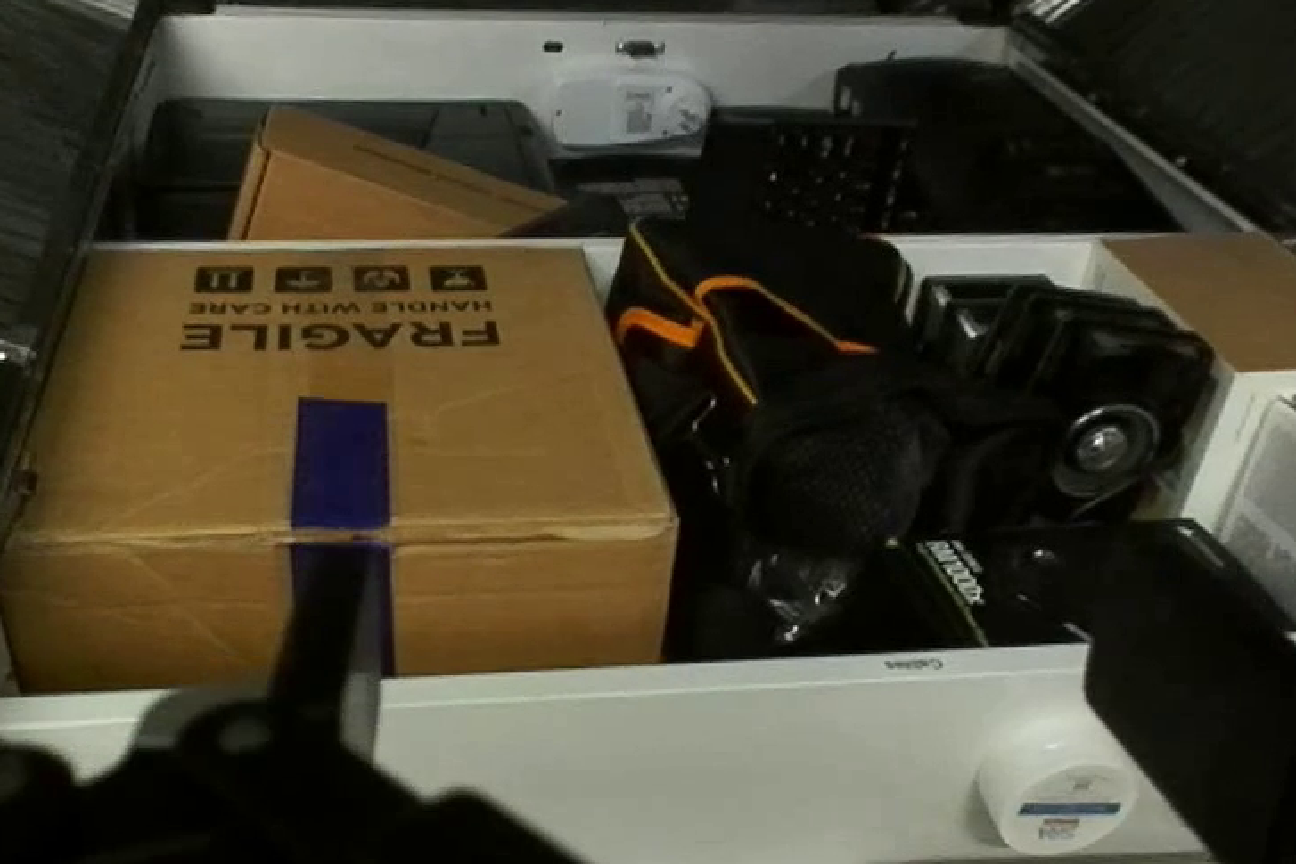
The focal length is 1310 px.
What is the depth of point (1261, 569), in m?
0.811
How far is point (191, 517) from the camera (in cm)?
59.3
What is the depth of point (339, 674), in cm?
12.5
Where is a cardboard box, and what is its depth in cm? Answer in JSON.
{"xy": [305, 396], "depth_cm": 67.8}
